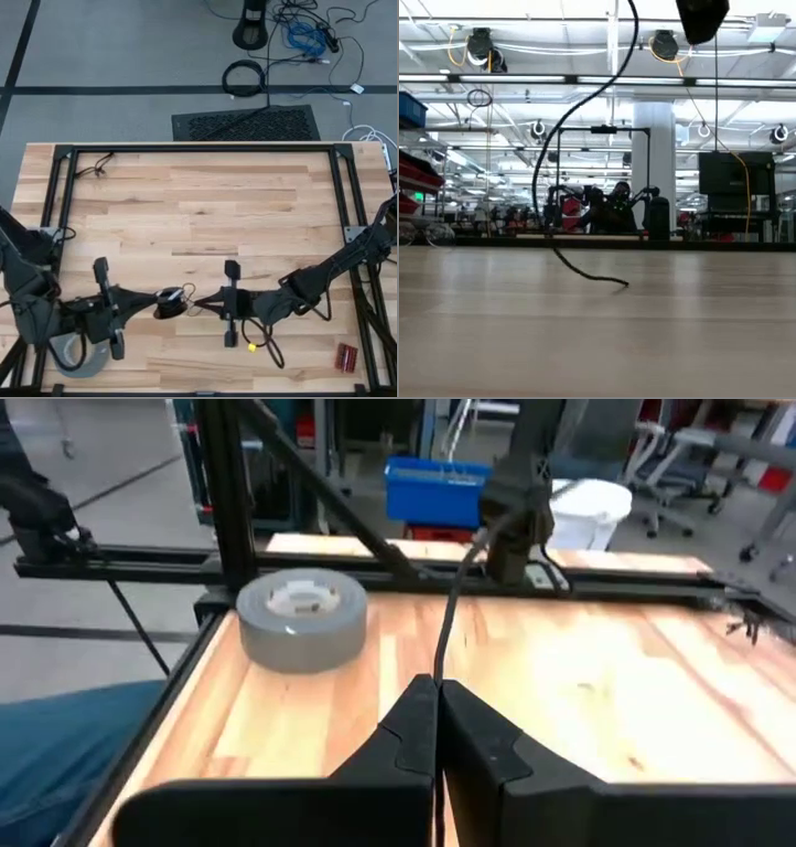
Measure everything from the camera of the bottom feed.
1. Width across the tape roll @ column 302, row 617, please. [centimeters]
12.2
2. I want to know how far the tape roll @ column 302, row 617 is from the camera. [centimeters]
39.3
